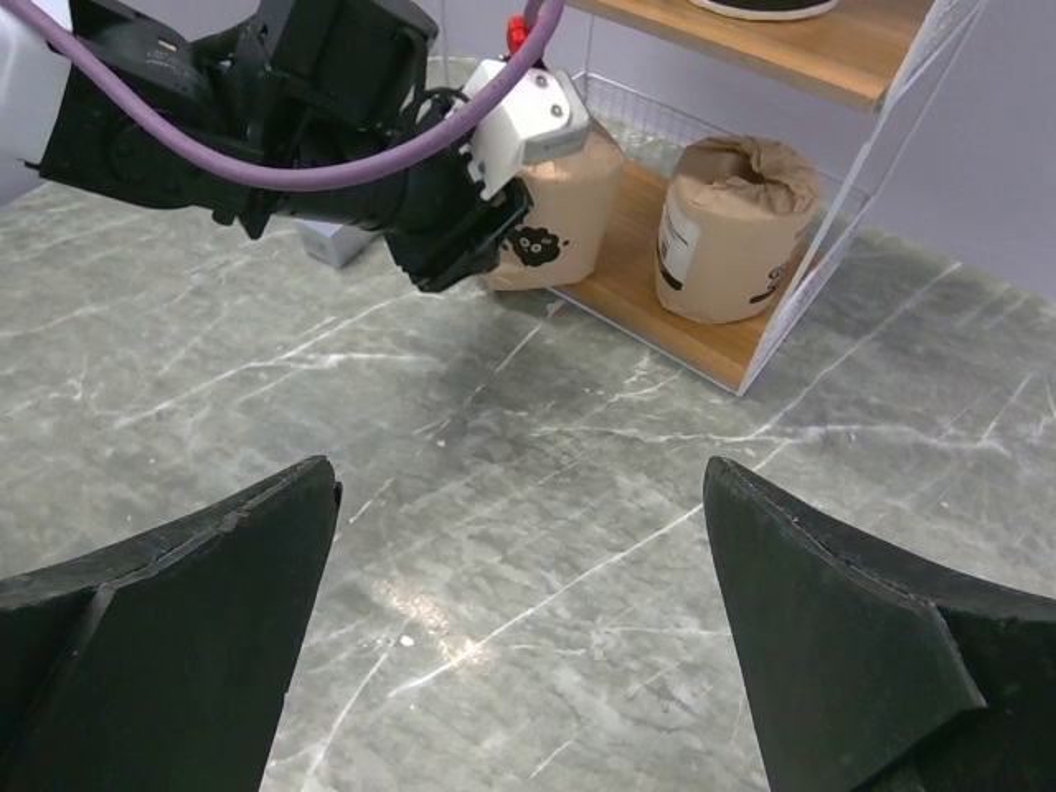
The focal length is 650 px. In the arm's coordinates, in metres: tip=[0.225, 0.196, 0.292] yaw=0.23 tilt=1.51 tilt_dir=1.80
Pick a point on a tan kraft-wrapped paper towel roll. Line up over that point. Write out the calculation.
Tan kraft-wrapped paper towel roll: at (743, 197)
Going straight down, the gripper lands at: (530, 714)
Gap right in the picture ≈ 0.145 m
Gap up in the picture ≈ 0.306 m
Picture right, in the arm's axes = (cos(yaw), sin(yaw)) = (cos(0.23), sin(0.23)) = (0.974, 0.228)
Picture up, in the arm's axes = (-sin(yaw), cos(yaw)) = (-0.228, 0.974)
Move = gap right × picture right + gap up × picture up = 0.145 × (0.974, 0.228) + 0.306 × (-0.228, 0.974) = (0.071, 0.331) m
New position = tip + move = (0.225, 0.196) + (0.071, 0.331) = (0.296, 0.527) m
Length of the move = √(0.071² + 0.331²) = 0.339 m
Lined up before the move (within 0.02 m)? 0.339 ≥ 0.02, so no
